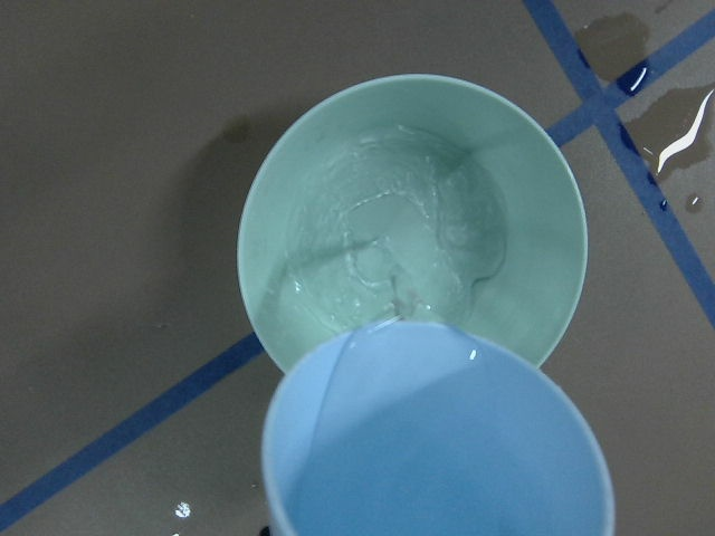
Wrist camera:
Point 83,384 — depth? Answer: 22.0 cm
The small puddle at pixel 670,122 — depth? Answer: 21.7 cm
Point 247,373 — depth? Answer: 22.3 cm
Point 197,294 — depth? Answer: 21.7 cm
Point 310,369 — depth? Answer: 13.2 cm
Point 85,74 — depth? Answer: 20.1 cm
